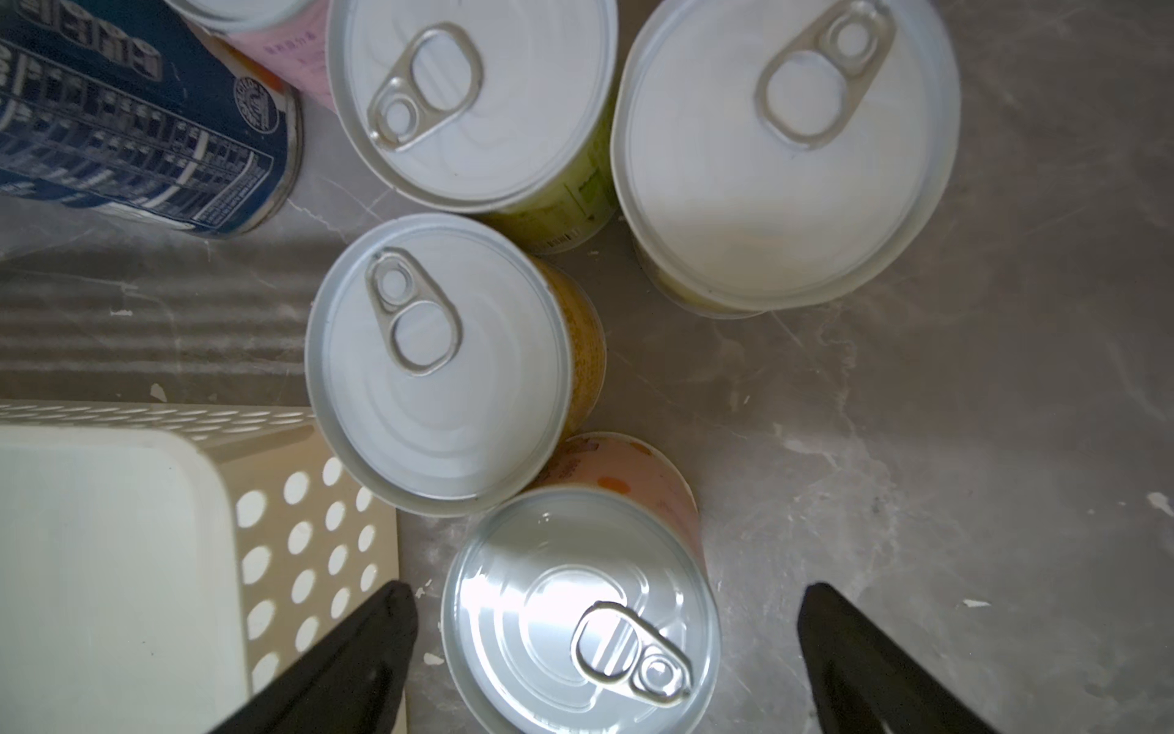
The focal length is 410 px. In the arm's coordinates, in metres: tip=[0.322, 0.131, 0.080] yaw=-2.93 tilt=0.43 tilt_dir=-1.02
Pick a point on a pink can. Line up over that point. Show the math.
Pink can: pixel (581, 635)
Where the gripper would land: (609, 572)
Error right in the picture ~ -0.008 m
Error up in the picture ~ -0.017 m
Picture right, in the arm's axes = (cos(yaw), sin(yaw)) = (cos(-2.93), sin(-2.93)) = (-0.978, -0.210)
Picture up, in the arm's axes = (-sin(yaw), cos(yaw)) = (0.210, -0.978)
Move = error right * picture right + error up * picture up = -0.008 * (-0.978, -0.210) + (-0.017) * (0.210, -0.978) = (0.004, 0.018) m
Target = tip + move = (0.322, 0.131) + (0.004, 0.018) = (0.326, 0.149) m
Length of the move = sqrt(0.004**2 + 0.018**2) = 0.018 m
Already lined up (within 0.02 m)? 0.018 < 0.02, so yes
